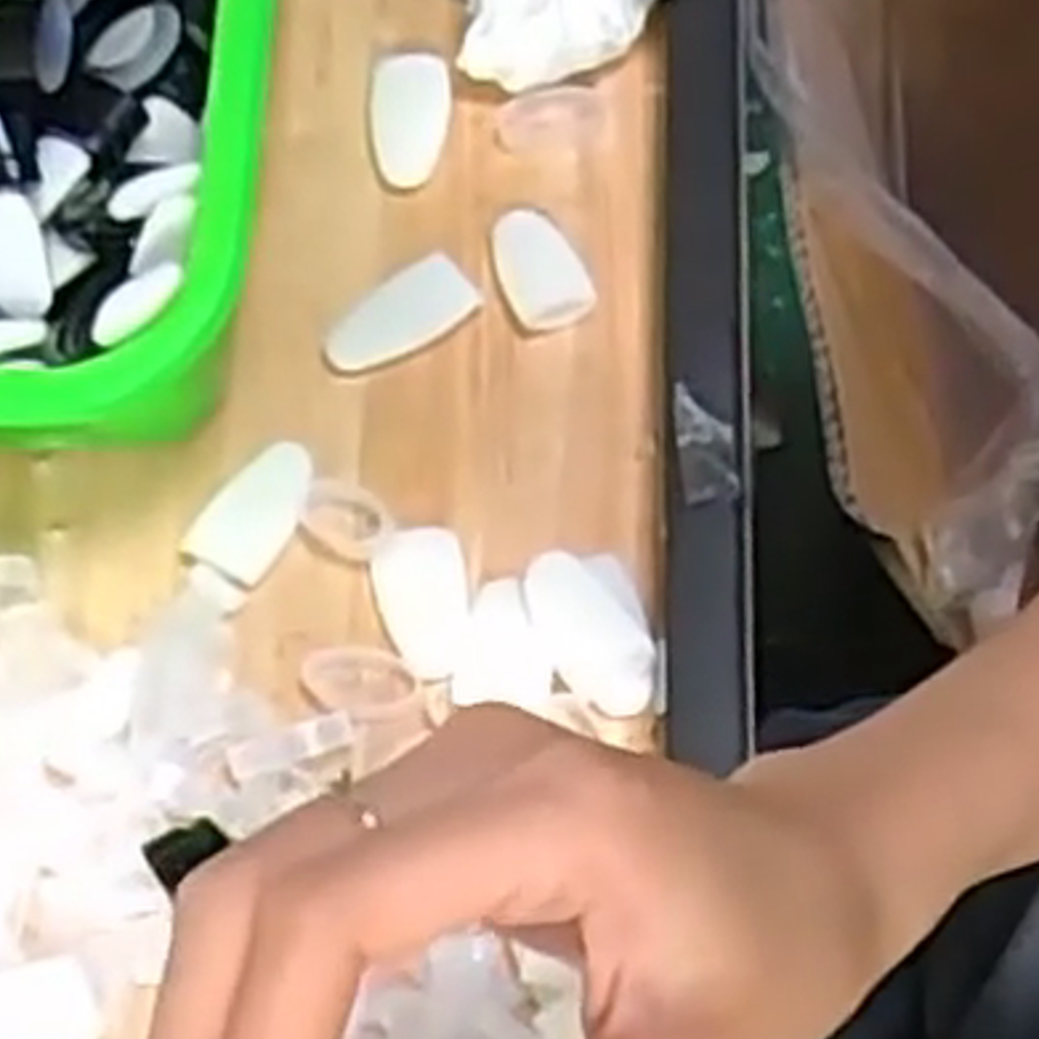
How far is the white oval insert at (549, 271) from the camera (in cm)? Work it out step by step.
Edges: (512, 209), (565, 328)
Real span ≈ 3.8 cm
Span in pixels = √((565 − 512)² + (328 − 209)²) = 130 px
Focal length ≈ 1770 px
Distance = focal length × real span ÷ span in pixels = 1770 × 3.8 ÷ 130 = 51.7 cm
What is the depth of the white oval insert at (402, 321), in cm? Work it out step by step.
Edges: (328, 365), (466, 274)
Real span ≈ 4.8 cm
Span in pixels = √((466 − 328)² + (365 − 274)²) = 165 px
Distance = focal length × real span ÷ span in pixels = 1770 × 4.8 ÷ 165 = 51.5 cm
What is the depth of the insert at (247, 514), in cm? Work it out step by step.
Edges: (301, 444), (214, 572)
Real span ≈ 4.3 cm
Span in pixels = √((301 − 214)² + (572 − 444)²) = 155 px
Distance = focal length × real span ÷ span in pixels = 1770 × 4.3 ÷ 155 = 49.1 cm
